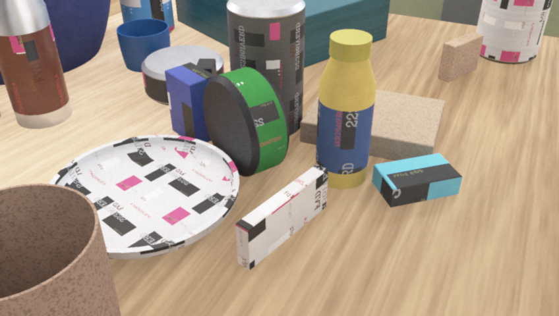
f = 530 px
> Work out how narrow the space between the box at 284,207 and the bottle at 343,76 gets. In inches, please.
0.9
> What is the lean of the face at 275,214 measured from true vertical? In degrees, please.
1
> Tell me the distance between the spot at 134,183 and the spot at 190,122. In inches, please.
3.0
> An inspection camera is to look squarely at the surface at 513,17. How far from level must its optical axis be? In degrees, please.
0
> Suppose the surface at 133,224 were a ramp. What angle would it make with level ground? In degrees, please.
0
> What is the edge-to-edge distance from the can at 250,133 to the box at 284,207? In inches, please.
1.2
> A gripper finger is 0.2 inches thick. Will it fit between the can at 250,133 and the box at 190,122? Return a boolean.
true
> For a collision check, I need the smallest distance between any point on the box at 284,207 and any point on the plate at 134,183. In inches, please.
1.0
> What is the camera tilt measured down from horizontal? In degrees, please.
34
